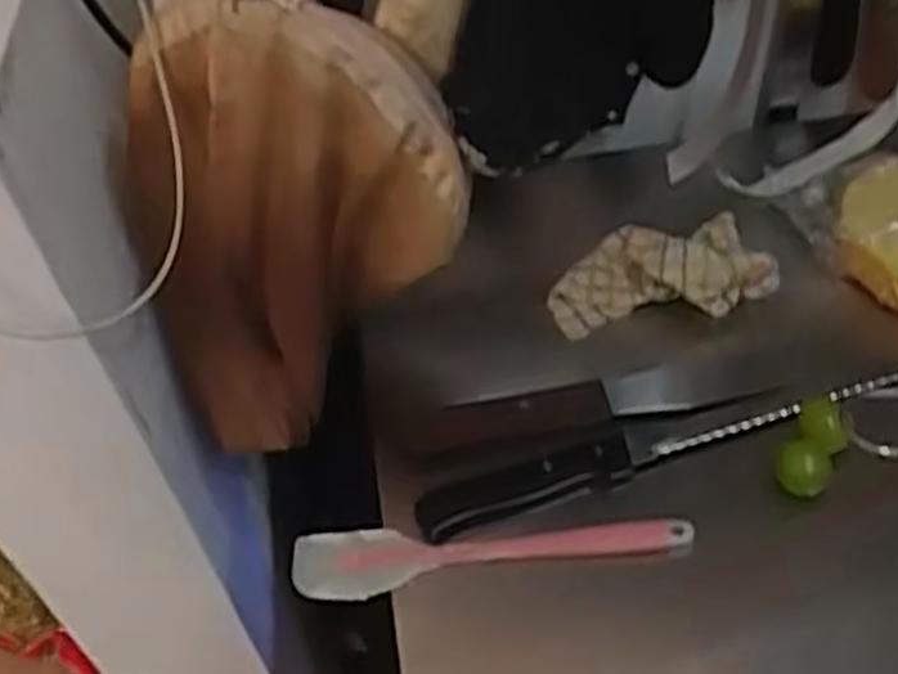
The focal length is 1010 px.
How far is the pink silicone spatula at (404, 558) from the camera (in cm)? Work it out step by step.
Edge pixels: (292, 558), (693, 542)
Physical size: about 21.3 cm
Size in the image = sqrt((693 - 292)^2 + (558 - 542)^2) = 401 px
Distance from the camera = focal length * physical size / size in the image = 1010 * 21.3 / 401 = 53.6 cm
